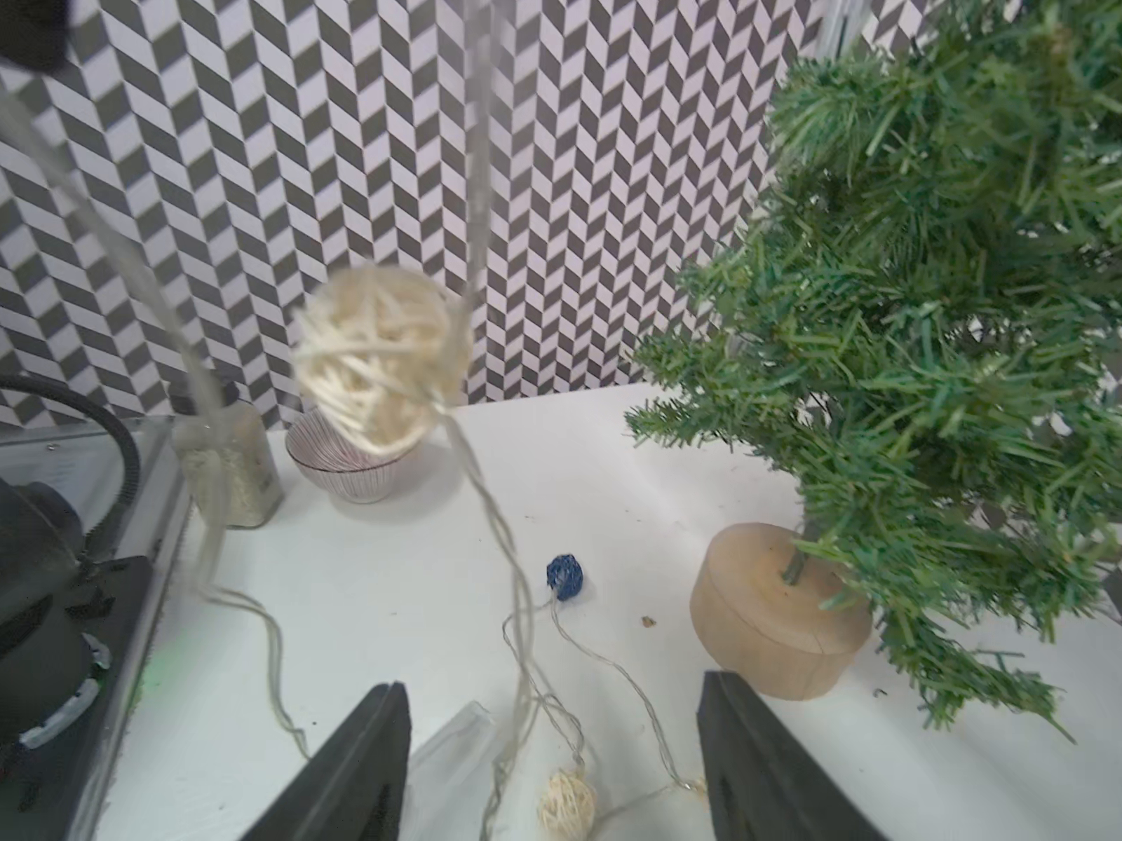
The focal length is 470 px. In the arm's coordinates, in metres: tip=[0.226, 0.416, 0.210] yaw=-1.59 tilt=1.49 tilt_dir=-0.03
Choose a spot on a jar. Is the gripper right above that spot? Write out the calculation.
Jar: pixel (233, 458)
Where the gripper would land: below the picture
Offset right in the picture ≈ -0.189 m
Offset up in the picture ≈ 0.234 m
Picture right, in the arm's axes = (cos(yaw), sin(yaw)) = (cos(-1.59), sin(-1.59)) = (-0.019, -1.000)
Picture up, in the arm's axes = (-sin(yaw), cos(yaw)) = (1.000, -0.019)
Move = offset right × picture right + offset up × picture up = -0.189 × (-0.019, -1.000) + 0.234 × (1.000, -0.019) = (0.238, 0.185) m
New position = tip + move = (0.226, 0.416) + (0.238, 0.185) = (0.464, 0.601) m
Distance to move = √(0.238² + 0.185²) = 0.301 m
Lined up (within 0.02 m)? 0.301 ≥ 0.02, so no
